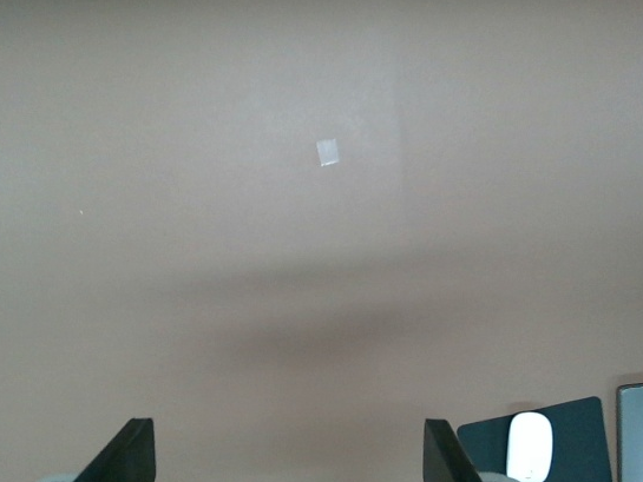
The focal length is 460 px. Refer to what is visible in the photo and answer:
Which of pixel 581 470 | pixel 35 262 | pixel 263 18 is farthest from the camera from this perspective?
pixel 581 470

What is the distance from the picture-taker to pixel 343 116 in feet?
1.891

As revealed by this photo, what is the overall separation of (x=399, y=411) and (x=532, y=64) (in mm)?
484

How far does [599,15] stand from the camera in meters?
0.562

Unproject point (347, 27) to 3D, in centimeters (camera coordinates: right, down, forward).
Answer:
(3.1, -25.8, 56.1)

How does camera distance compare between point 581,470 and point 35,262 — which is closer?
point 35,262

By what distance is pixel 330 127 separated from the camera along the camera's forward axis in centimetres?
57.8

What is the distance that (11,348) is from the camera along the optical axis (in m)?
0.613

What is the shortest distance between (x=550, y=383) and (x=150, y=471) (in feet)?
2.032

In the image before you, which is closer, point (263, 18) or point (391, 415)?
point (263, 18)

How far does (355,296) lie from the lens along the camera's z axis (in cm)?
60.7

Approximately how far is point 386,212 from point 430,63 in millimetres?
190

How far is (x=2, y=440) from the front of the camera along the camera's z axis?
62.9 cm

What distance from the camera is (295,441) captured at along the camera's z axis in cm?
63.3

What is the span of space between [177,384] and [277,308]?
0.178 meters

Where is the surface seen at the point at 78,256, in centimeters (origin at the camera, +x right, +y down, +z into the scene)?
(-32.1, 2.0, 59.8)

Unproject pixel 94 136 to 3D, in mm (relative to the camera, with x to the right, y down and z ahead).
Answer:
(-286, -132, 577)

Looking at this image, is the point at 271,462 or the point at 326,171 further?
the point at 271,462

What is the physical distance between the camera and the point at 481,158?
585 millimetres

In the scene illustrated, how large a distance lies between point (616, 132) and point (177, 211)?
0.568 metres

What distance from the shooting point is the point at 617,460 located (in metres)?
0.639

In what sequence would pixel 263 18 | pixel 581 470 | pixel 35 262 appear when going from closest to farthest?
pixel 263 18
pixel 35 262
pixel 581 470

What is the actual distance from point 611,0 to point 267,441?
0.717 metres
